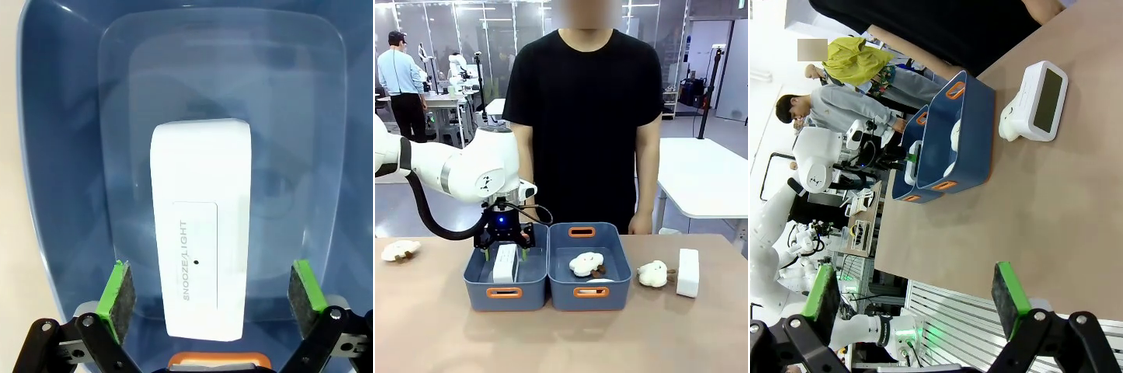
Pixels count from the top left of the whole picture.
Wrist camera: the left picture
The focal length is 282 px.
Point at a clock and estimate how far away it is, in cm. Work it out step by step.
Location: (201, 225)
Endpoints: (155, 230), (248, 230)
Size in pixels = 248 - 155 = 93 px
True size ≈ 4.5 cm
Depth = focal length × true size / size in pixels = 282 × 4.5 / 93 = 13.6 cm
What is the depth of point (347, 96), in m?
0.179
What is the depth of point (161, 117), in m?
0.194
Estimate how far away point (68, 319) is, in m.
0.149
